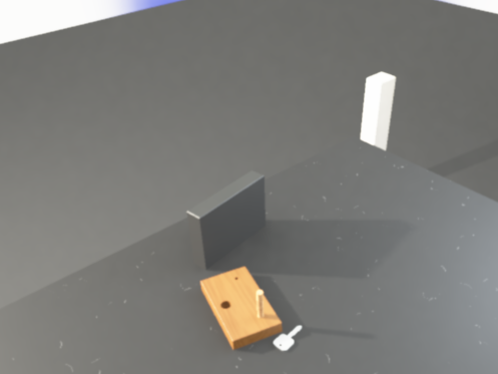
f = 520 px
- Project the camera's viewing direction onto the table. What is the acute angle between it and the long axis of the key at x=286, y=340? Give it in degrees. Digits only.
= 45
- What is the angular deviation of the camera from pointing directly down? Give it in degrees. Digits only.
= 56
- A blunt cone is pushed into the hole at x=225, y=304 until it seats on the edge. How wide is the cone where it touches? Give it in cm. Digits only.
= 1.4
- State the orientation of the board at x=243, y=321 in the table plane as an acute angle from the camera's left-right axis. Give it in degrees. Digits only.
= 66
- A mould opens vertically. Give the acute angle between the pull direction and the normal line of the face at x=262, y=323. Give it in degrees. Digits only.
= 1
